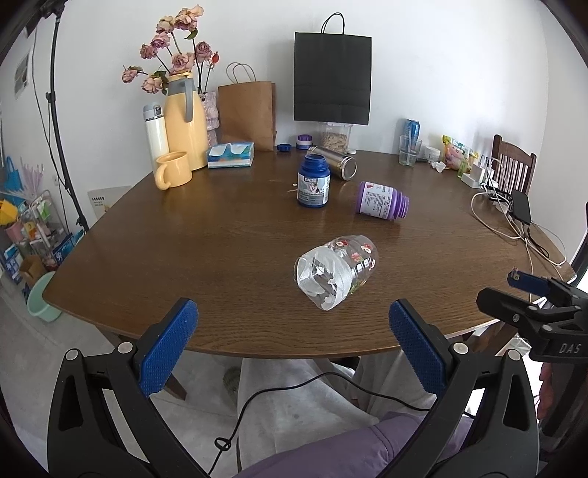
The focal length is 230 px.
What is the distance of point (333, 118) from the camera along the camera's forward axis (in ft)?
2.19

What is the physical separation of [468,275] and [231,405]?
946 mm

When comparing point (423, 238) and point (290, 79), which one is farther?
point (290, 79)

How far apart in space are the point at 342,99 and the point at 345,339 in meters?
0.69

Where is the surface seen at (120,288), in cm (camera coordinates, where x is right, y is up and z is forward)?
(-25.8, -8.1, 26.1)

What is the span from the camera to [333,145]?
74.7 centimetres

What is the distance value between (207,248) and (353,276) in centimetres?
23.0

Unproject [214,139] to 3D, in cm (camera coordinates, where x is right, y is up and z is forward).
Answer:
(-29.5, 35.8, 77.0)

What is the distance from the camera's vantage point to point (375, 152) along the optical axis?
2.759 ft

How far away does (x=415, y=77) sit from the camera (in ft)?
2.09

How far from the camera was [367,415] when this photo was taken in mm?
256

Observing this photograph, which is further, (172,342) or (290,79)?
(290,79)

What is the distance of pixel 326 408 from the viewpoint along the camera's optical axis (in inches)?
10.73

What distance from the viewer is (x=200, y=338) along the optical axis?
219 mm

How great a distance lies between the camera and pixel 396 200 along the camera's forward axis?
0.38 m

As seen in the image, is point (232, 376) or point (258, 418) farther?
point (232, 376)

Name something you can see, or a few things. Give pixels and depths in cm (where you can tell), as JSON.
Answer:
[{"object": "white band", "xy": [336, 270]}, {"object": "purple bottle", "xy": [382, 200], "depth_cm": 38.6}, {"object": "steel tumbler", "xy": [336, 162], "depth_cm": 55.1}, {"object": "yellow mug", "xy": [173, 170], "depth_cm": 50.6}, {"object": "blue bottle", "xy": [313, 182], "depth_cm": 41.4}, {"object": "brown table", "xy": [221, 235], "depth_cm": 37.2}]

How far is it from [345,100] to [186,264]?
0.66m
